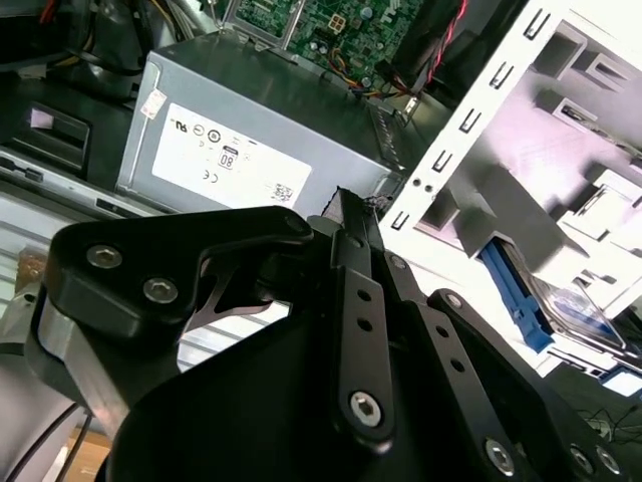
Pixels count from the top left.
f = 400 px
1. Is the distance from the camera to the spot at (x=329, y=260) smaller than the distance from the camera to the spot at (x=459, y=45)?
yep
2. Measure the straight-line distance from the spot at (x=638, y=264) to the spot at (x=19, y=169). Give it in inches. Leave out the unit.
21.7
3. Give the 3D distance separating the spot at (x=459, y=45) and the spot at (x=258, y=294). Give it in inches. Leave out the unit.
5.9
